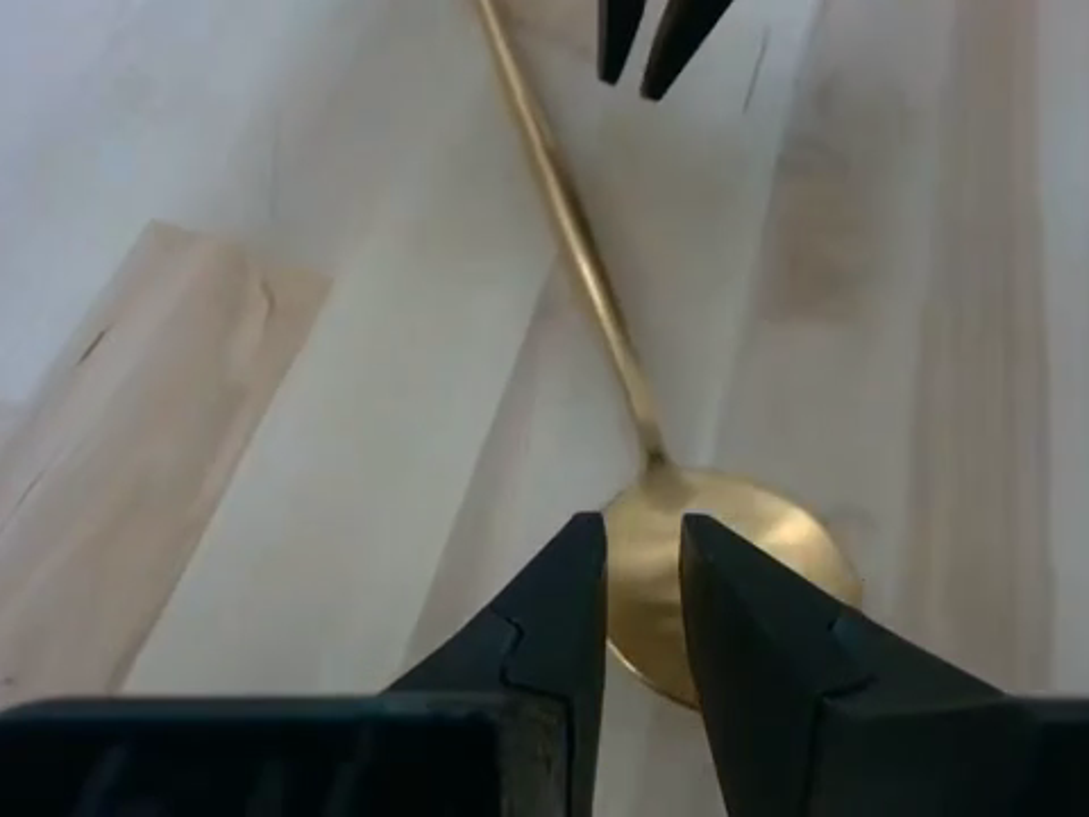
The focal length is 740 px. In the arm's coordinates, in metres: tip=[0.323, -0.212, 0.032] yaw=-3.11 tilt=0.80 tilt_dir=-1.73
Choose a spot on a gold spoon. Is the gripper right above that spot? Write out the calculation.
Gold spoon: pixel (674, 491)
Where the gripper would land: (590, 595)
Gap right in the image ~ 0.018 m
Gap up in the image ~ 0.021 m
Image right, in the arm's axes = (cos(yaw), sin(yaw)) = (cos(-3.11), sin(-3.11)) = (-1.000, -0.032)
Image up, in the arm's axes = (-sin(yaw), cos(yaw)) = (0.032, -1.000)
Move = gap right * image right + gap up * image up = 0.018 * (-1.000, -0.032) + 0.021 * (0.032, -1.000) = (-0.017, -0.022) m
New position = tip + move = (0.323, -0.212) + (-0.017, -0.022) = (0.306, -0.234) m
Distance to move = sqrt((-0.017)**2 + (-0.022)**2) = 0.028 m
Lined up (within 0.02 m)? 0.028 >= 0.02, so no
